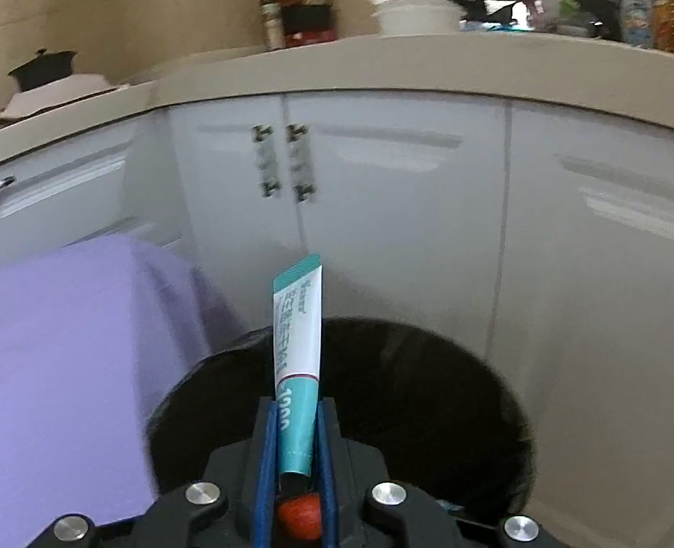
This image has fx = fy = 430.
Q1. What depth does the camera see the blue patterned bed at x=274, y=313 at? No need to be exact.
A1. I don't see the blue patterned bed anywhere in the frame.

